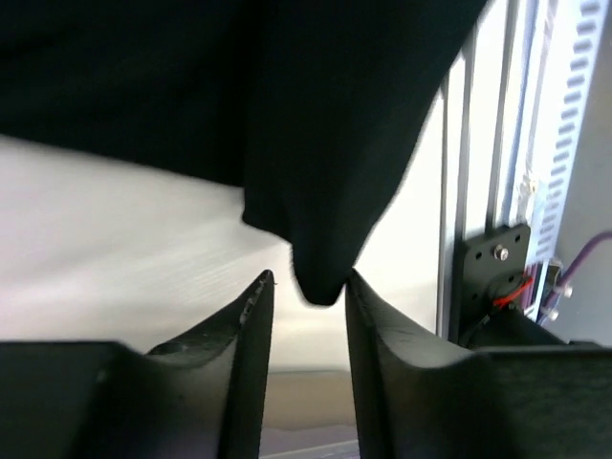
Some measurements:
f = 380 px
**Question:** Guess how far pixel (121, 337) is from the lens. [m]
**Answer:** 0.200 m

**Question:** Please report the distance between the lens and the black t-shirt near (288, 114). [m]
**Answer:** 0.146 m

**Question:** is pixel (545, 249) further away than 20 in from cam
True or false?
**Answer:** false

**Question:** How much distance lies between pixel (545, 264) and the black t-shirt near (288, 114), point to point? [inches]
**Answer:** 12.1 in

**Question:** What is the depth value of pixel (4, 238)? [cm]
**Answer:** 15.8 cm

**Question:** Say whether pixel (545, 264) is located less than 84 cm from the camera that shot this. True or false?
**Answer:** true

